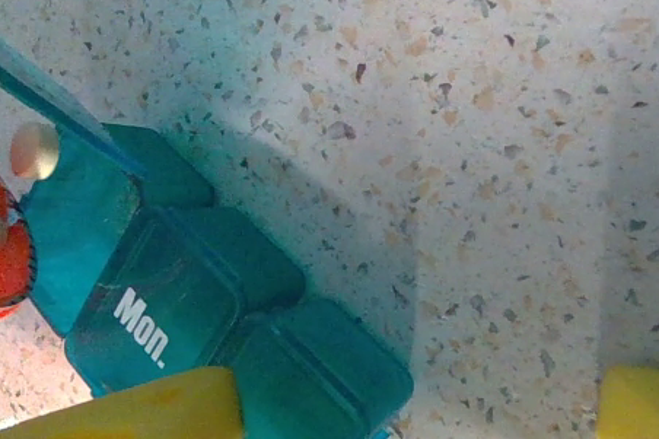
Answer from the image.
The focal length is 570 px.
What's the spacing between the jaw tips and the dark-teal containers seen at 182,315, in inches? Close to 1.7 in.
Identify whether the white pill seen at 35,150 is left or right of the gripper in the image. Confirmed: left.
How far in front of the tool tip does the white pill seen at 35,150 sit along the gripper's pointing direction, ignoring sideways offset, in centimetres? About 3.3 cm along the axis.
